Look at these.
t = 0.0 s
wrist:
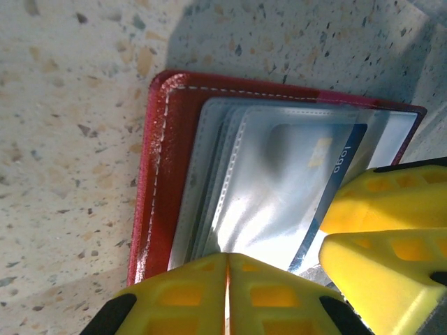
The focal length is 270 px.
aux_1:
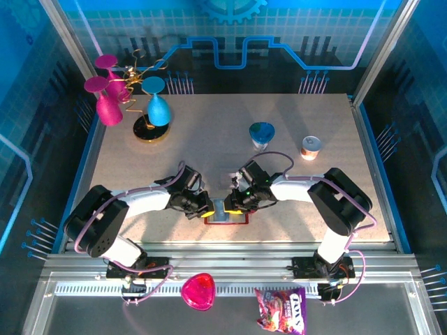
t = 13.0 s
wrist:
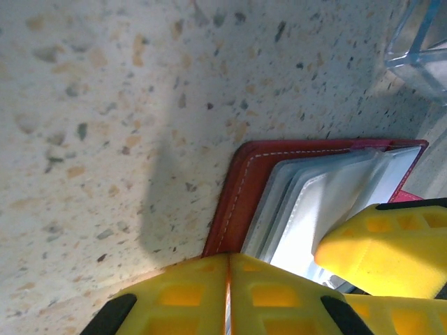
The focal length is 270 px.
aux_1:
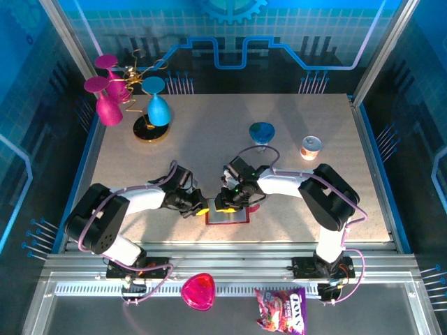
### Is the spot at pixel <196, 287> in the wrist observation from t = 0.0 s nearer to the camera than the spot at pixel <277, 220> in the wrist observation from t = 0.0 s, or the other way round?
Pretty sure it's the spot at pixel <196, 287> in the wrist observation from t = 0.0 s.

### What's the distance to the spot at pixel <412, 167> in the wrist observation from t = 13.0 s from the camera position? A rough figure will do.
I'd estimate 17 centimeters.

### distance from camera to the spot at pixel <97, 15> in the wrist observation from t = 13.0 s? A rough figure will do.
About 4 centimeters.

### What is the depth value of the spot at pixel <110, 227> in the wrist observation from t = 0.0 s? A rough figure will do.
Estimated at 7 centimeters.

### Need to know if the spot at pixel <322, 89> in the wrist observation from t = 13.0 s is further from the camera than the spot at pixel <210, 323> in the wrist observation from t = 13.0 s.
Yep

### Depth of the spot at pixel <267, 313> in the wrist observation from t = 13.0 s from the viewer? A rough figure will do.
It's roughly 6 centimeters from the lens.

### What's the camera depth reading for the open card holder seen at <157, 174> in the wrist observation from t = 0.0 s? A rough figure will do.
The depth is 6 centimeters.

